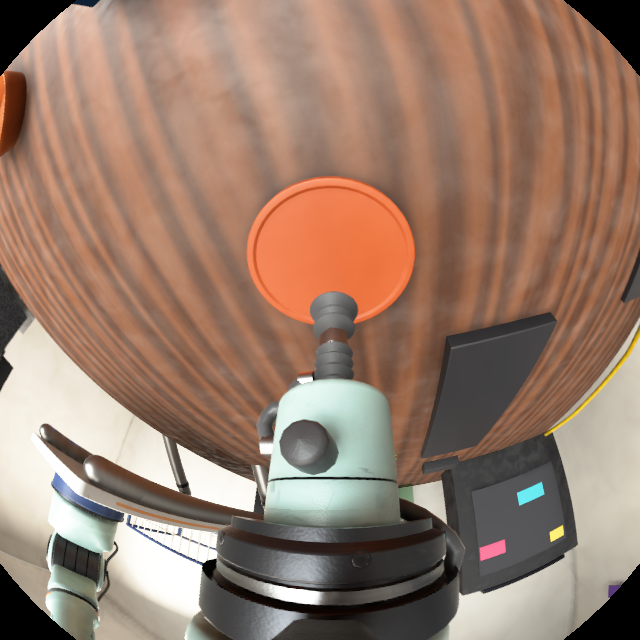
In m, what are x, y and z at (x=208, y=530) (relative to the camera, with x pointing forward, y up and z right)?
(0.342, -0.454, -0.241)

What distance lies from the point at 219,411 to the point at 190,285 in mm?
264

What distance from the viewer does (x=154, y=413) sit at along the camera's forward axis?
0.43 meters

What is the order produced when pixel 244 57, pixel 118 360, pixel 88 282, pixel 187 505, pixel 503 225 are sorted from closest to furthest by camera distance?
1. pixel 244 57
2. pixel 503 225
3. pixel 88 282
4. pixel 118 360
5. pixel 187 505

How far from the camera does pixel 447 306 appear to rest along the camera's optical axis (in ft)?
0.66

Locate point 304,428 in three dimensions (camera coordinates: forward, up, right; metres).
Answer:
(0.050, -0.024, -0.003)

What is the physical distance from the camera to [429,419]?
367mm

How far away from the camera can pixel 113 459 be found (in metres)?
1.97

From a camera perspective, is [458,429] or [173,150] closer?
[173,150]

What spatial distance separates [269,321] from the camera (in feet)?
0.73

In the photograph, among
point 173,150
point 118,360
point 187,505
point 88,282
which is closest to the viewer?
point 173,150

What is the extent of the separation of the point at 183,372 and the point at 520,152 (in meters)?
0.43

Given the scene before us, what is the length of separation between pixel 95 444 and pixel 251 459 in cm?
309.3

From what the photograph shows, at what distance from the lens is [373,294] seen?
18.9 cm

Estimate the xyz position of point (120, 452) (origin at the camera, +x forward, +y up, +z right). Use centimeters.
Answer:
(212.2, -178.2, -268.4)

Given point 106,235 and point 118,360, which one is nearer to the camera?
point 106,235

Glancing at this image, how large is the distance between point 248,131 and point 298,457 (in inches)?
6.58

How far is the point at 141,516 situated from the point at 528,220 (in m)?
0.62

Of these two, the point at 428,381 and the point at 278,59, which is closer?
the point at 278,59

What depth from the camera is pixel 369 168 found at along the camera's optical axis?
5.14 inches

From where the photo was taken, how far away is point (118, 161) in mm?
114

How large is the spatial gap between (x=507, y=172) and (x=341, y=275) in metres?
0.15

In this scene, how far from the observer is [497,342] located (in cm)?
20.7
